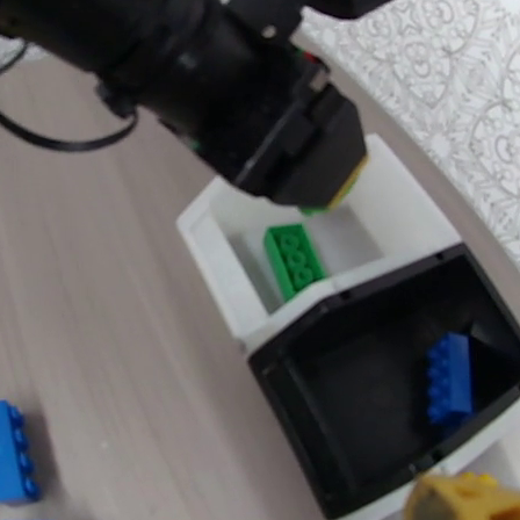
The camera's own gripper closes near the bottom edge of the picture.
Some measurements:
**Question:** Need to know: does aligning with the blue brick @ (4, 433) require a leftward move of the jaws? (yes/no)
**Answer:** Yes.

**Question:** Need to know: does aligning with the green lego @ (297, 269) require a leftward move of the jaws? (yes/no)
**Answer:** No.

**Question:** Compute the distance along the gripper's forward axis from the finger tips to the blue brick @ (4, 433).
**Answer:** Roughly 13 centimetres.

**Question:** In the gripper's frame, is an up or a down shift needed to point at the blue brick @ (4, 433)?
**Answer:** Down.

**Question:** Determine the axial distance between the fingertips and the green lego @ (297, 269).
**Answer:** Roughly 27 centimetres.

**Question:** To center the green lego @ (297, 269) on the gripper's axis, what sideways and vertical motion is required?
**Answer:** 7 centimetres to the right; 8 centimetres down.

